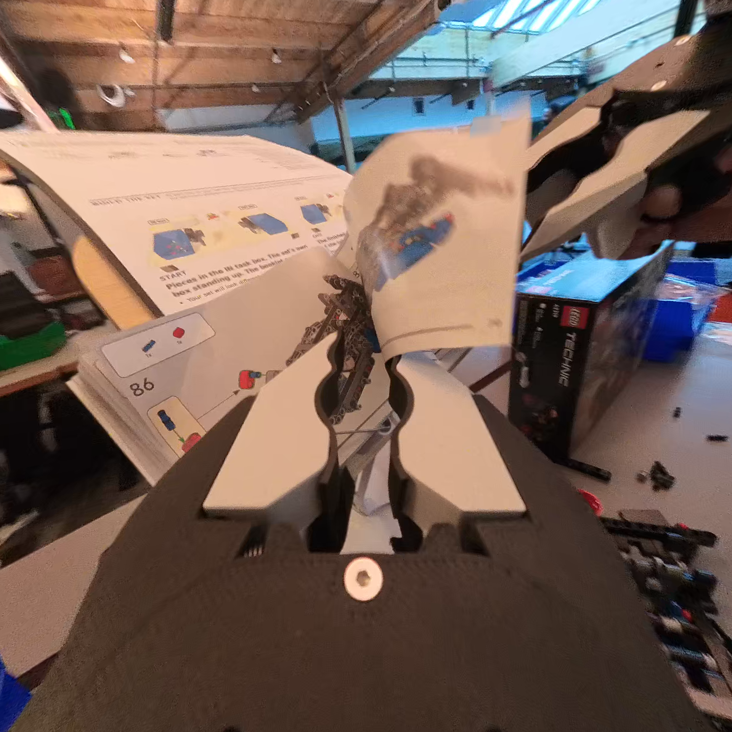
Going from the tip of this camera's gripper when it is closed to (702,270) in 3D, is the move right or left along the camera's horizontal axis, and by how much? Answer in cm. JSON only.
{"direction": "right", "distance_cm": 58.4}

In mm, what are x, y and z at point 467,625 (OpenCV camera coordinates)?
(15, 37, 44)

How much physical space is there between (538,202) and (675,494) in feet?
1.018

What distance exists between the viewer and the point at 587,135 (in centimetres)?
18.7

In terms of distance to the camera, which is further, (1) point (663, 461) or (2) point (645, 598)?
(1) point (663, 461)

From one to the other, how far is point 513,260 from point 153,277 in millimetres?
202

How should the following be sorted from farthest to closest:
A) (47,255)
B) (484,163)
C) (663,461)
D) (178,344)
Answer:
(47,255)
(663,461)
(178,344)
(484,163)

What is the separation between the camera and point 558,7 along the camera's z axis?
15.458ft

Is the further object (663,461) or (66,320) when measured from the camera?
(66,320)

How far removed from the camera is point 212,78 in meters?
4.905

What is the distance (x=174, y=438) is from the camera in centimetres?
15.2

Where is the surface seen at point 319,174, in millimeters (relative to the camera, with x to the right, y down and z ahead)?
(-53, -216, 347)

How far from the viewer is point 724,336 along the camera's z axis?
0.499m

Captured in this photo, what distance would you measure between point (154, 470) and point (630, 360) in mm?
537

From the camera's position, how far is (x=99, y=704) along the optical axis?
38 millimetres

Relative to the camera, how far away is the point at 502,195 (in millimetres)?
99

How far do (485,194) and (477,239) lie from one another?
0.051ft

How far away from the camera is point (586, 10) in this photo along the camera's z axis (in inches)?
173.18

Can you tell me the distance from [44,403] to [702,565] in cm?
229.4

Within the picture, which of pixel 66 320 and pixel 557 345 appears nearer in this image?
pixel 557 345

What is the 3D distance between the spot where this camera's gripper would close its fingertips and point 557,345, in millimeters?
240

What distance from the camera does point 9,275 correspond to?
2.556m

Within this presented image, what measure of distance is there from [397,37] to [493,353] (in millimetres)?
5853

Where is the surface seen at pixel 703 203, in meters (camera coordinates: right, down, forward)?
(0.192, -0.092, 0.174)

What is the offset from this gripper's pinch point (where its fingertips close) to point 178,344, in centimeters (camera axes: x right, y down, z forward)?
(-10.0, 0.4, 1.1)

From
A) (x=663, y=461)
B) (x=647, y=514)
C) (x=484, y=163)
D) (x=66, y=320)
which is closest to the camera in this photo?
(x=484, y=163)

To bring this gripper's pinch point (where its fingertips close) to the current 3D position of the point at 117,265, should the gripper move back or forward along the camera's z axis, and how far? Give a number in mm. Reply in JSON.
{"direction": "forward", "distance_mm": 33}
